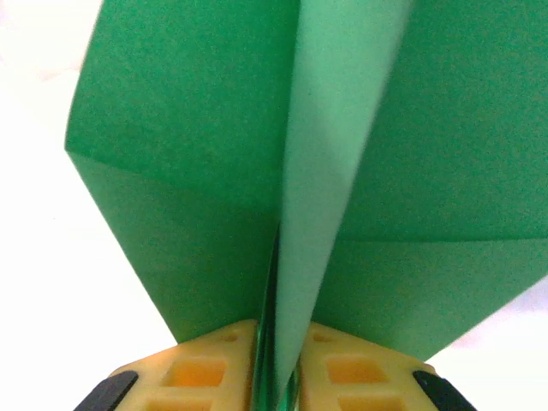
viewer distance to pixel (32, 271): 0.11 meters
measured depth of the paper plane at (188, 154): 0.07 meters
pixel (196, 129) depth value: 0.07 meters
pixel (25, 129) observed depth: 0.10 meters
